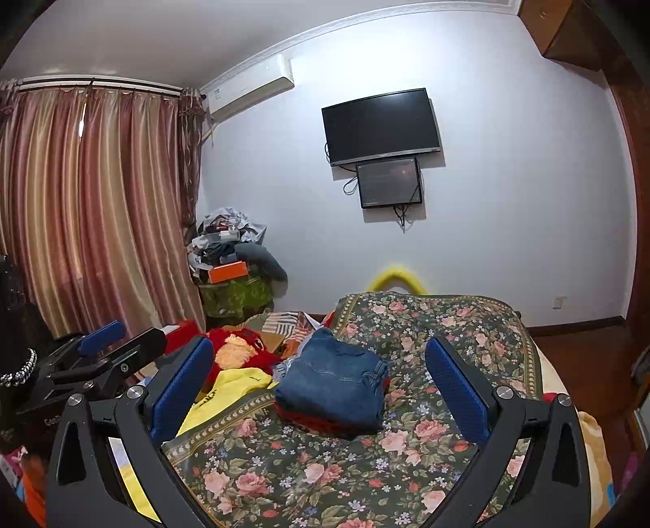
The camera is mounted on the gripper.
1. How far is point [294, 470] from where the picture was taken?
~0.37 m
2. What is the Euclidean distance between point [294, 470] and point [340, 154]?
~1.58 m
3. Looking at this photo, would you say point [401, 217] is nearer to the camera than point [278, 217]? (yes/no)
yes
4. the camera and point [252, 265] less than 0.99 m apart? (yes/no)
no
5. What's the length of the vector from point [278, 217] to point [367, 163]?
~0.80 m
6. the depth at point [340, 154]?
~1.47 m
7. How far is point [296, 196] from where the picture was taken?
~1.76 m
